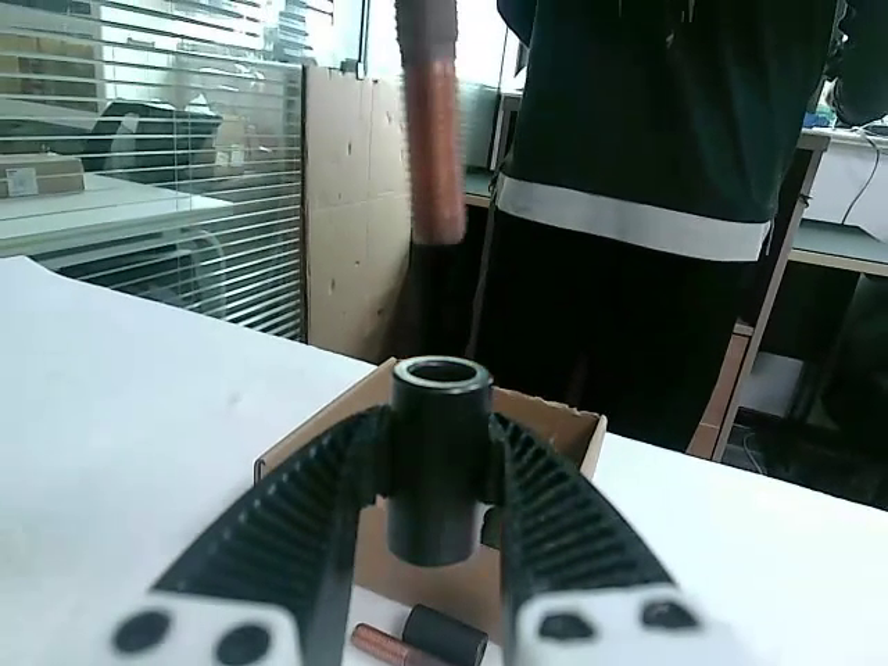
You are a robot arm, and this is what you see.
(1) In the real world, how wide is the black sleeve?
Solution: 2.0 centimeters.
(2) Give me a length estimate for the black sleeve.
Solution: 4.5 centimeters.
